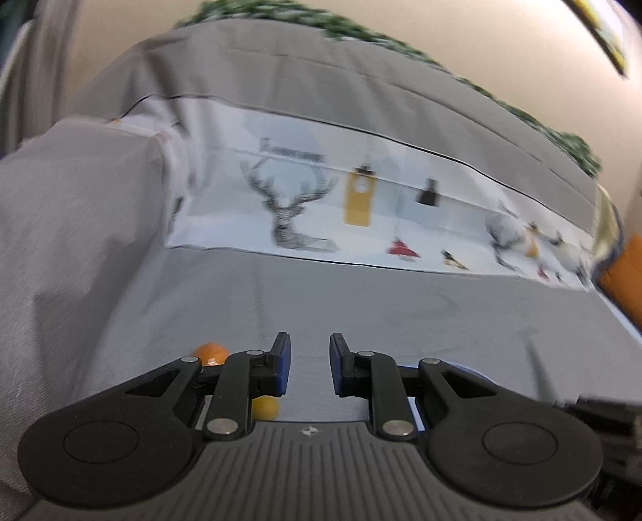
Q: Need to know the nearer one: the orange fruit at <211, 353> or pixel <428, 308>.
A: The orange fruit at <211, 353>.
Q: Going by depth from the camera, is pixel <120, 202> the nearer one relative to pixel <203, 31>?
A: Yes.
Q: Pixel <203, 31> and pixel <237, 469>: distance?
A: 66cm.
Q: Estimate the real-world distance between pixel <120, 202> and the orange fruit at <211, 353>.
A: 16cm.
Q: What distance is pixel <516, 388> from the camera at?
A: 34cm.
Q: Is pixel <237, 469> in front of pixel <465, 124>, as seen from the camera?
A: Yes.
